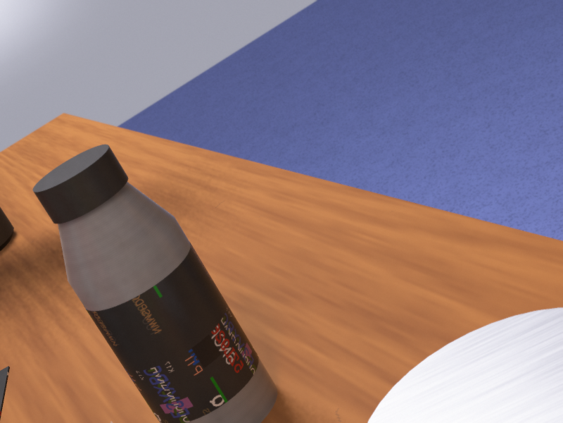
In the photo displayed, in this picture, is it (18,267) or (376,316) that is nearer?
(376,316)

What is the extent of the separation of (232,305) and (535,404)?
0.836ft

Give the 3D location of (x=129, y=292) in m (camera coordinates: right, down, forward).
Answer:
(-0.051, 0.027, 0.371)

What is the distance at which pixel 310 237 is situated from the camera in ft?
1.736

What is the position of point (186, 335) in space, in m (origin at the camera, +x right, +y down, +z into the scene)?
(-0.033, 0.043, 0.379)

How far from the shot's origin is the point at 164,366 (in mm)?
381

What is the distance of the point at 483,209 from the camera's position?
2.275m

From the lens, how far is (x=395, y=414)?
289 mm

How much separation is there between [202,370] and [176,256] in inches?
1.61

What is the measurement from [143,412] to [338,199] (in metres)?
0.161

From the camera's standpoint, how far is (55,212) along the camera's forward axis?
1.217ft

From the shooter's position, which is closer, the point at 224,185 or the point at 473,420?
the point at 473,420

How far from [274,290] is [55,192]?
0.503 ft

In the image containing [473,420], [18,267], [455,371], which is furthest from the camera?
[18,267]

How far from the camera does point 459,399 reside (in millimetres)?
281

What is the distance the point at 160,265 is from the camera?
373 millimetres

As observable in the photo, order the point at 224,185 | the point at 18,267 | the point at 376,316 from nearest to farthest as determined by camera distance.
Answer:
the point at 376,316 → the point at 224,185 → the point at 18,267

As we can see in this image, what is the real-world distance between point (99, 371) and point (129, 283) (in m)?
0.155

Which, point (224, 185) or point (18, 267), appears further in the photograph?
point (18, 267)

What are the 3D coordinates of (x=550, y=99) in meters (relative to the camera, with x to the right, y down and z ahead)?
(0.640, -0.265, 2.625)

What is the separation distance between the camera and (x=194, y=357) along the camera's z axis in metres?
0.382

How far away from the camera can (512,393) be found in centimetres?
27.1

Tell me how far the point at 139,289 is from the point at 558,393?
0.520 ft
